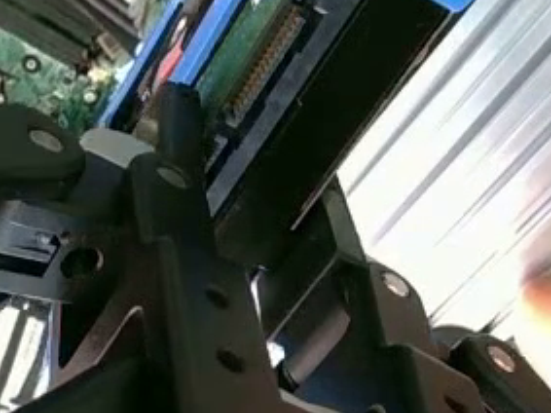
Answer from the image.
How far does the camera sit from the spot at column 131, row 351? [centimeters] Answer in a sentence.
The estimated depth of the spot at column 131, row 351 from the camera is 8.9 centimeters.
Of the spot at column 367, row 302 and the spot at column 119, row 337, which is a longer way from the camera? Answer in a sentence.
In this photo, of the spot at column 367, row 302 and the spot at column 119, row 337, the more distant one is the spot at column 367, row 302.
From where this photo was taken, how far away is the spot at column 145, row 300? [centimeters] Answer in a sentence.
The z-distance from the camera to the spot at column 145, row 300 is 9.0 centimeters.
Along the viewing direction, how far away is the spot at column 146, row 71? [centimeters] Answer in a sentence.
Along the camera's viewing axis, the spot at column 146, row 71 is 18.5 centimeters out.
At what distance from the camera does the spot at column 203, row 187 appear? [centimeters] Answer in a sentence.
In this image, the depth of the spot at column 203, row 187 is roughly 11.6 centimeters.
Find the distance between the spot at column 291, row 168 and the camera. [centimeters] Answer in a sentence.
The camera sees the spot at column 291, row 168 at a depth of 13.3 centimeters.
For the log: distance between the spot at column 203, row 187 and the spot at column 119, row 337? [centimeters] Answer in a sentence.
From the spot at column 203, row 187 to the spot at column 119, row 337 it is 3.0 centimeters.
